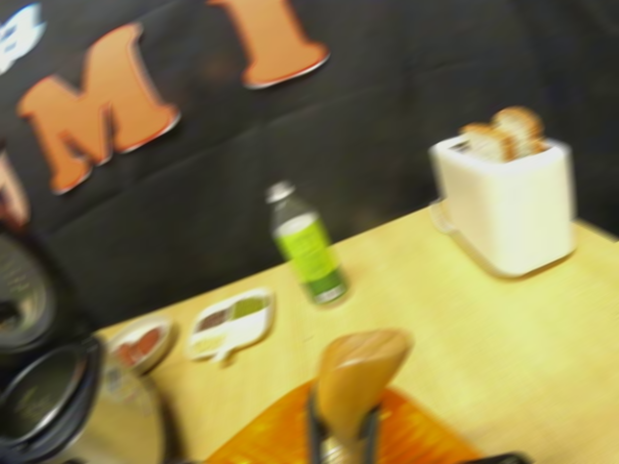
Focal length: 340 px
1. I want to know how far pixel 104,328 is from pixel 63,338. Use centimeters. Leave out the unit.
60.3
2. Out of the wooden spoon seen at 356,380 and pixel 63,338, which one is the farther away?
pixel 63,338
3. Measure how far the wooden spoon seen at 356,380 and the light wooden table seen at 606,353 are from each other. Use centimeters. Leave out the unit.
28.2
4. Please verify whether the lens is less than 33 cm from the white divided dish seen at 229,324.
Nope.
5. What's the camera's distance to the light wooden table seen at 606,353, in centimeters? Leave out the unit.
19.3
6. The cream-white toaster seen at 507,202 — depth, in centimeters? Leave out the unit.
31.0
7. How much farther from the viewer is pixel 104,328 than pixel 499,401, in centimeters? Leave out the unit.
61.0
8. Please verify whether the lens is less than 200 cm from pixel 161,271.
Yep.
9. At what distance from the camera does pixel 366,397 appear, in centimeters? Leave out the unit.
10.1
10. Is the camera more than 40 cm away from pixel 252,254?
Yep.
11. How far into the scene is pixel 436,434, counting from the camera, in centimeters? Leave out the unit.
8.6
